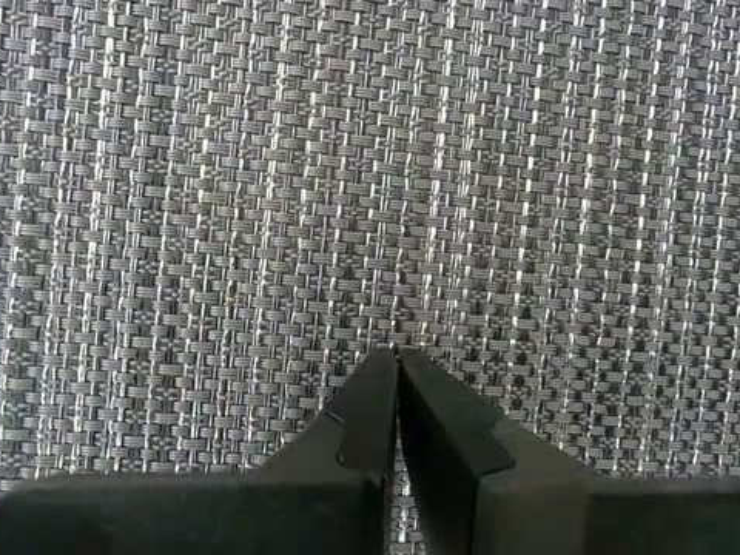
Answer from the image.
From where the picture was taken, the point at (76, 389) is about 10.4 centimetres away.
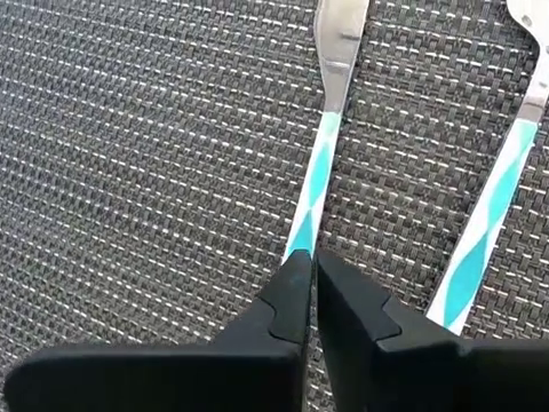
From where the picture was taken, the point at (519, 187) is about 12.2 centimetres away.
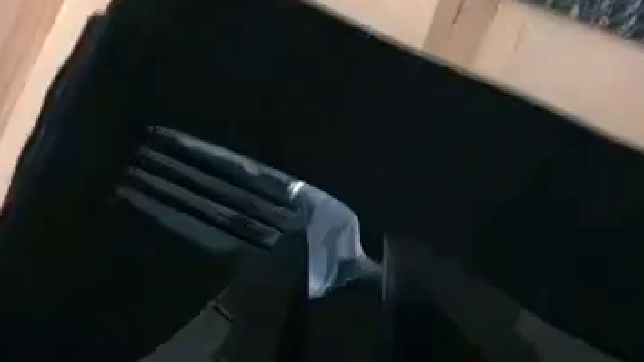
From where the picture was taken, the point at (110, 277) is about 14.2 centimetres away.
